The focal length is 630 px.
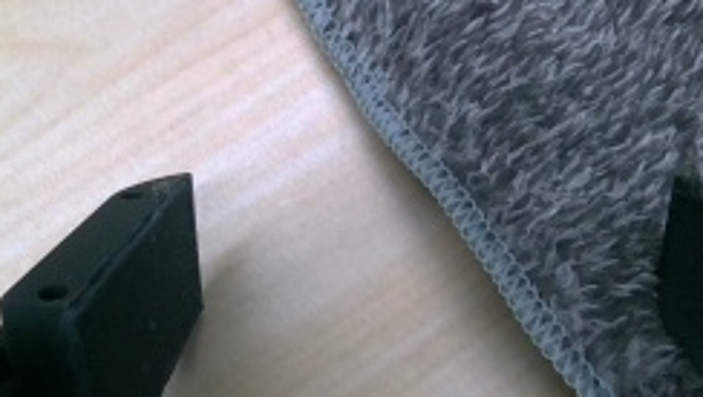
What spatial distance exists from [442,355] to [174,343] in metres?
0.042

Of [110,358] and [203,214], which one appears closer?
[110,358]

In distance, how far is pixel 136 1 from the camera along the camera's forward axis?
131mm

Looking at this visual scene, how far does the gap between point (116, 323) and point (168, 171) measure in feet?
0.168

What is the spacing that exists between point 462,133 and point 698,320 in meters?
0.050

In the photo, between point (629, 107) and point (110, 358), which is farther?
point (629, 107)

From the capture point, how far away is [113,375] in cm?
7.0

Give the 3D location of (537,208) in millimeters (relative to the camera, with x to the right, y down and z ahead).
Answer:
(29, 2, 96)

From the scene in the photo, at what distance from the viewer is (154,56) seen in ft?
0.411

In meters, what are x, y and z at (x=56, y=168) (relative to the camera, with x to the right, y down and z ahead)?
(-0.055, -0.006, 0.118)

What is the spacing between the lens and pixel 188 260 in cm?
8.9

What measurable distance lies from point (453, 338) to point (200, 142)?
0.191 feet

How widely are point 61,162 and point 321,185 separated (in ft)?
0.161

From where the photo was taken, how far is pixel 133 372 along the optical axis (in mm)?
74

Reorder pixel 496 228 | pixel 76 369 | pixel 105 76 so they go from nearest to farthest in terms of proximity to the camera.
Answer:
pixel 76 369
pixel 496 228
pixel 105 76

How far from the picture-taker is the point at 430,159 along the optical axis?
11.1 centimetres

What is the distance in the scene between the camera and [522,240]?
95mm

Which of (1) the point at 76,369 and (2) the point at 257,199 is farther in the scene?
(2) the point at 257,199

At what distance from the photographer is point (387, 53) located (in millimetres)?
123

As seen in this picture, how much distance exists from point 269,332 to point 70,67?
6.7 cm

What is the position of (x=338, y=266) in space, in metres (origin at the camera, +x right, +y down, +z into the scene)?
(-0.002, 0.012, 0.108)

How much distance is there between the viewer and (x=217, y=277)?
0.108 meters

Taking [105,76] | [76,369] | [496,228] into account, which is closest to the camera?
[76,369]
